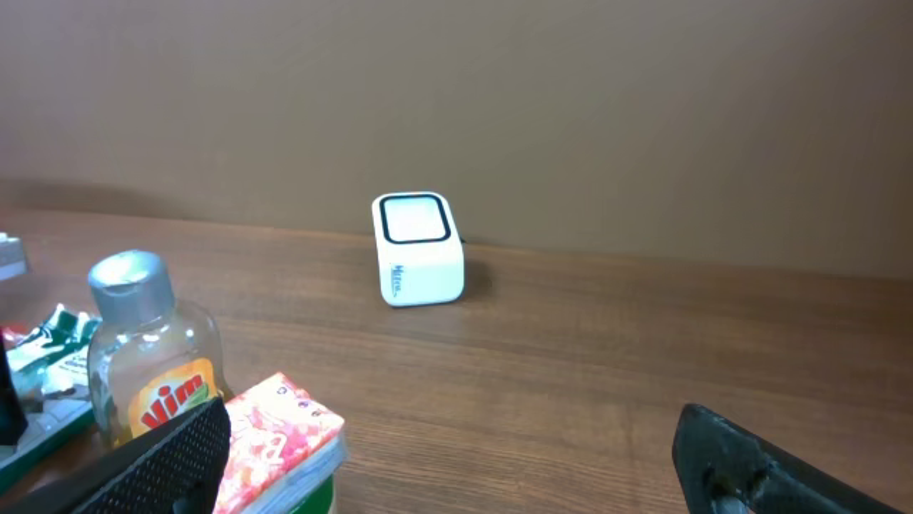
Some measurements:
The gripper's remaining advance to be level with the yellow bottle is 0.102 m.
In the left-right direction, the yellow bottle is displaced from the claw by 0.141 m left.
